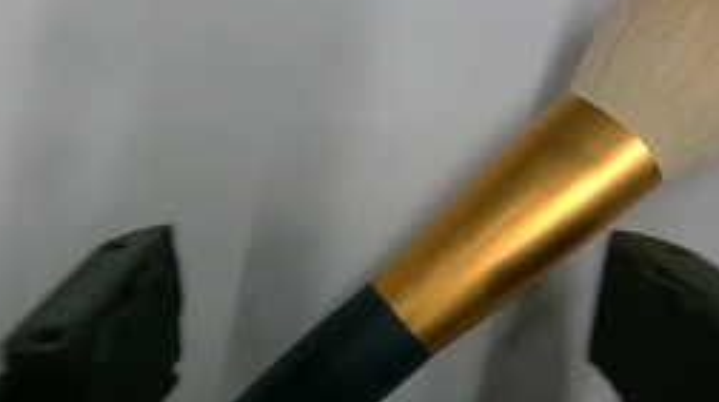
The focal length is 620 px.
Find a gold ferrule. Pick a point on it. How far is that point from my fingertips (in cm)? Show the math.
Where the fingertips would meet: pixel (383, 289), depth ≈ 11.4 cm
Gold ferrule: pixel (569, 178), depth ≈ 9.6 cm
Forward = object depth - fingertip depth = 9.6 - 11.4 = -1.8 cm
Right of the fingertips ≈ 2.8 cm
Down from the fingertips ≈ -1.8 cm
Straight-line distance = √(forward² + right² + down²) = √((-1.8)² + 2.8² + (-1.8)²) = 3.8 cm
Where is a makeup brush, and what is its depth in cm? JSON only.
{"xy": [711, 58], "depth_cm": 8.9}
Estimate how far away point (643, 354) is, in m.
0.082
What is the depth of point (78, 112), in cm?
12.2
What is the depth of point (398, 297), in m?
0.100
